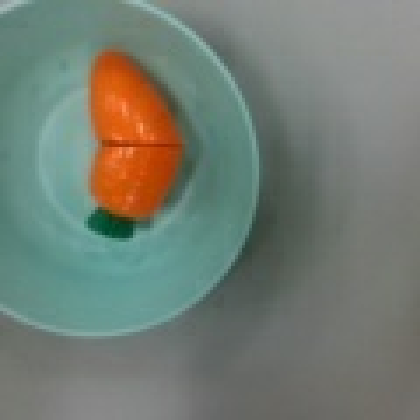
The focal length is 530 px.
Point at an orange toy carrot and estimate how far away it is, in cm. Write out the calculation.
Pixel: (138, 155)
Edges: (134, 219), (137, 68)
Size in pixels = sqrt((137 - 134)**2 + (219 - 68)**2) = 151 px
Actual size ~ 6.2 cm
Distance from the camera = focal length * actual size / size in pixels = 530 * 6.2 / 151 = 21.8 cm
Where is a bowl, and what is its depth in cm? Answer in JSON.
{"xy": [57, 274], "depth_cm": 24.0}
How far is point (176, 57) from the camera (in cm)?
21.7
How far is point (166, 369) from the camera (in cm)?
26.8
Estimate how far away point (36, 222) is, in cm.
24.8
